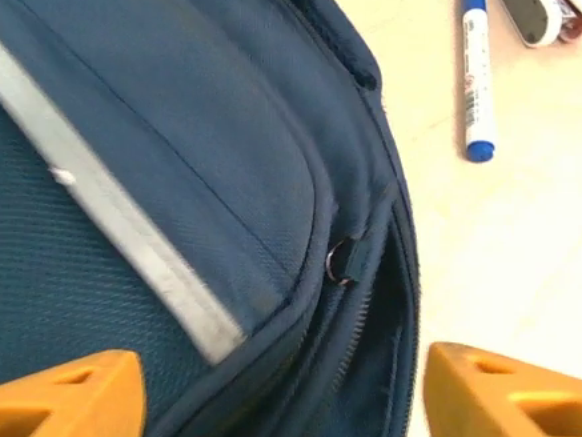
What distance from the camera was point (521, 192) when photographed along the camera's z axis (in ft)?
0.881

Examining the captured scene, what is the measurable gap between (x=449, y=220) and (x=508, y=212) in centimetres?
3.2

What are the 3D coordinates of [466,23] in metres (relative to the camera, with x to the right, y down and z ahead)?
(0.106, -0.118, 0.307)

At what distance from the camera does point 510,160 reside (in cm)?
27.6

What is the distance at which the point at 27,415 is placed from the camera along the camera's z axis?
7.3 centimetres

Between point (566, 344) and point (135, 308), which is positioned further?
point (566, 344)

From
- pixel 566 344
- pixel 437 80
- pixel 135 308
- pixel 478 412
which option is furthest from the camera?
pixel 437 80

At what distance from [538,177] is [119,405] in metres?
0.251

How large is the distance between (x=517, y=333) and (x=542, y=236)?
0.053m

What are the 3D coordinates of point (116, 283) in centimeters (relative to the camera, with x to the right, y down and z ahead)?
(-3.8, 1.4, 11.2)

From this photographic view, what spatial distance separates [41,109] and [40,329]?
0.049 metres

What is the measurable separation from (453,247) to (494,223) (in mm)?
27

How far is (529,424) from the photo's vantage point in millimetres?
67

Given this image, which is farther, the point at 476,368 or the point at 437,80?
the point at 437,80

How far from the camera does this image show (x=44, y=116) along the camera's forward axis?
0.115 metres

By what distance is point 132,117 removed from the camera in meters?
0.124

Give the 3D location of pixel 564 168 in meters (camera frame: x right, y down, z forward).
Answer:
(0.145, -0.027, 0.278)

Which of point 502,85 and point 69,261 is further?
point 502,85

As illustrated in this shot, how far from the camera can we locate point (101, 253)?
0.113m

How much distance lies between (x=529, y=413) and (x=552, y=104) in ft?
0.879

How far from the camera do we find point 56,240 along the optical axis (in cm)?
11.4

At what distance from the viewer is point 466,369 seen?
0.080 meters

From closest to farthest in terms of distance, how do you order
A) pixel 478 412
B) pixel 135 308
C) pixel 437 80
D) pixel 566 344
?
pixel 478 412
pixel 135 308
pixel 566 344
pixel 437 80
